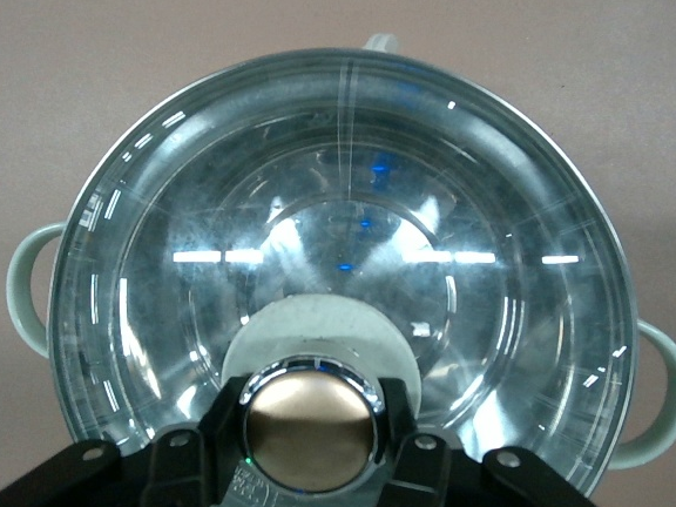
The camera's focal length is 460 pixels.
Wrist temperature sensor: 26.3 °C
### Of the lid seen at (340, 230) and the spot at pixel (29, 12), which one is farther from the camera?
spot at pixel (29, 12)

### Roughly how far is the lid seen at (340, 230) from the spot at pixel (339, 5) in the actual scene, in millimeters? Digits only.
170

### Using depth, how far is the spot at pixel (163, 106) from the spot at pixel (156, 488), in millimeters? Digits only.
135

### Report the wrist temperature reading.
26.3 °C

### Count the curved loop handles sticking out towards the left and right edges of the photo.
Two handles

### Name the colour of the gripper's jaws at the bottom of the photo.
The gripper's jaws are black.

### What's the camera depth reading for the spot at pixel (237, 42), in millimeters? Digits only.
304

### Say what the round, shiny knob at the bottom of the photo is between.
The knob is between the two jaws of the gripper.

